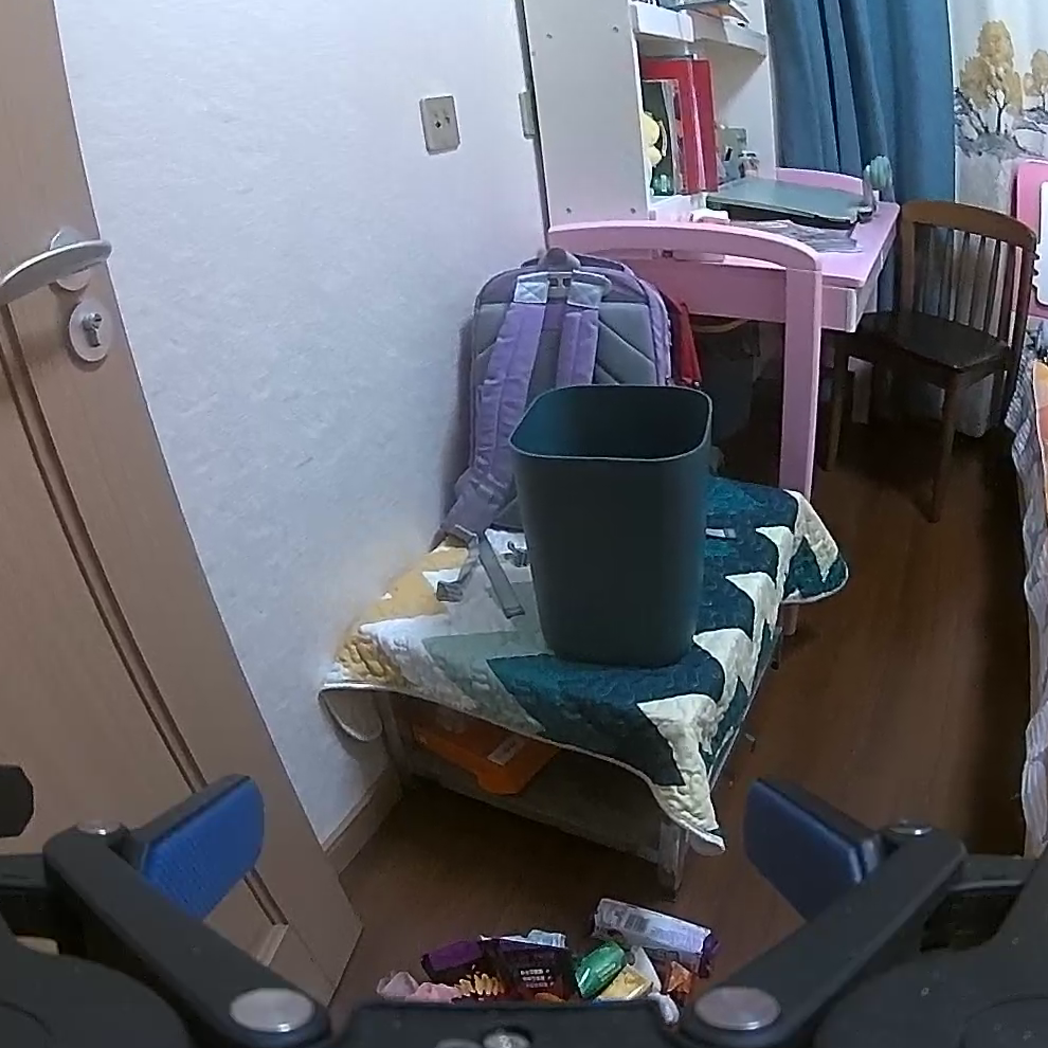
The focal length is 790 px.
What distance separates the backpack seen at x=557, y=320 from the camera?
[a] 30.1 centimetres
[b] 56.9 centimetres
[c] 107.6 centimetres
[c] 107.6 centimetres
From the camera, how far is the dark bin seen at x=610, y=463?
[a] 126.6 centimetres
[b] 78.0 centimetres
[b] 78.0 centimetres
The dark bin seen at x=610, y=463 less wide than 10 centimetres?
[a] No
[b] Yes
[a] No
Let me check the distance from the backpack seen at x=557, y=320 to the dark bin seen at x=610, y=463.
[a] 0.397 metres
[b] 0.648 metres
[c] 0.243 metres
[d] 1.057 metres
[a] 0.397 metres
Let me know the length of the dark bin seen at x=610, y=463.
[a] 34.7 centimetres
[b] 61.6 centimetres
[a] 34.7 centimetres
